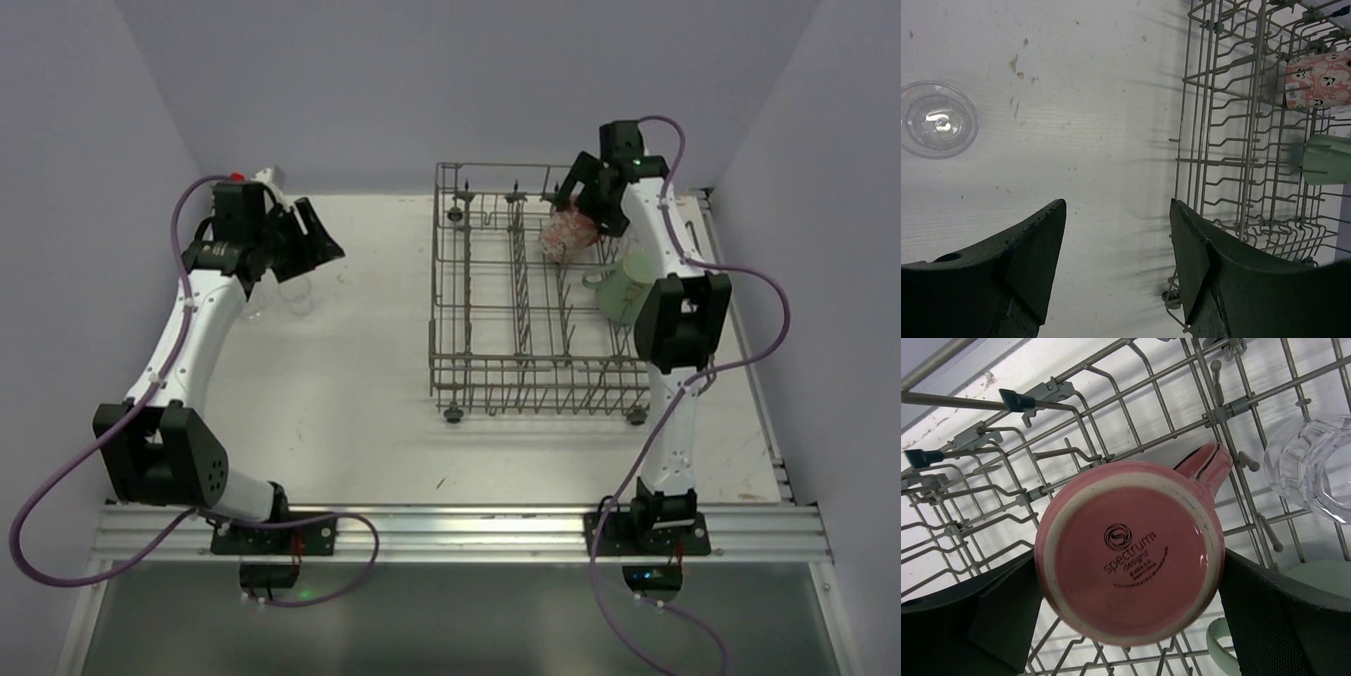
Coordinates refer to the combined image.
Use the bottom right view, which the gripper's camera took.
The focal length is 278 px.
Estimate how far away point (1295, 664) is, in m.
0.062
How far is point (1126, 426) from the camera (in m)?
0.256
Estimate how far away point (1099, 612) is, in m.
0.124
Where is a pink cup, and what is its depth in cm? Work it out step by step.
Position in the image: (1129, 514)
Opposite edges: (1037, 572), (1223, 534)
Apparent size = sqrt((1223 - 1037)^2 + (572 - 534)^2) = 190 px
Actual size: about 8.2 cm
Distance = focal length * actual size / apparent size = 278 * 8.2 / 190 = 12.0 cm
